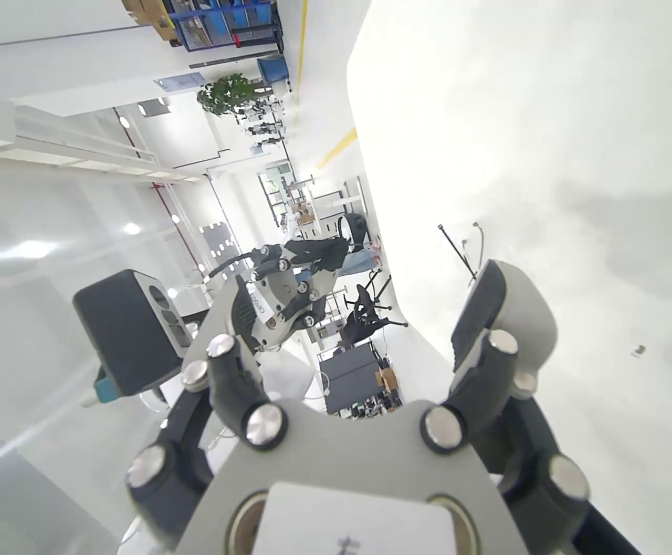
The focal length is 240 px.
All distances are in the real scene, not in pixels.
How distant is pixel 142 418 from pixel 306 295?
533.8cm

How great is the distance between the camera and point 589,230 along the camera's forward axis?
16.3 centimetres

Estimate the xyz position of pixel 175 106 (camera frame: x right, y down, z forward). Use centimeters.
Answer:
(-423.2, -356.8, 546.5)

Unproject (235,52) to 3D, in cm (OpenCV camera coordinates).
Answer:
(-213.1, -366.4, 414.4)

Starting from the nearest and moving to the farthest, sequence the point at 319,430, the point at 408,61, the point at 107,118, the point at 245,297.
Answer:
the point at 319,430, the point at 245,297, the point at 408,61, the point at 107,118

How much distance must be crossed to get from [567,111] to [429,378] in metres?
3.159

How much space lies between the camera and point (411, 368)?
11.064 feet

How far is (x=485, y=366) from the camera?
0.069m

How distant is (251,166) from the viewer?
6.084 meters

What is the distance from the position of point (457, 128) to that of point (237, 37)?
5.605 meters

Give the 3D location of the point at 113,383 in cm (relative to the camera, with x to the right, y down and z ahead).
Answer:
(-12.8, 6.5, 12.3)

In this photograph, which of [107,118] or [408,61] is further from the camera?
[107,118]

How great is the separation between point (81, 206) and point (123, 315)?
6260 mm

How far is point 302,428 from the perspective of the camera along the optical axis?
59mm

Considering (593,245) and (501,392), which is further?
(593,245)

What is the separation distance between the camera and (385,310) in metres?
3.602

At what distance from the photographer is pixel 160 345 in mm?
136

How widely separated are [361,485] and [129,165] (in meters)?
7.108

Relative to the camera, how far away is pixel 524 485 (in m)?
0.062

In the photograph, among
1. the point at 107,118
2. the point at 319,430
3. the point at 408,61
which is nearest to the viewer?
the point at 319,430

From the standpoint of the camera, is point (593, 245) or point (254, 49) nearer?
point (593, 245)

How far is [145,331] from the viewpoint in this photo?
13.5 cm

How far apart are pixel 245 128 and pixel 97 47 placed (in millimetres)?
2533
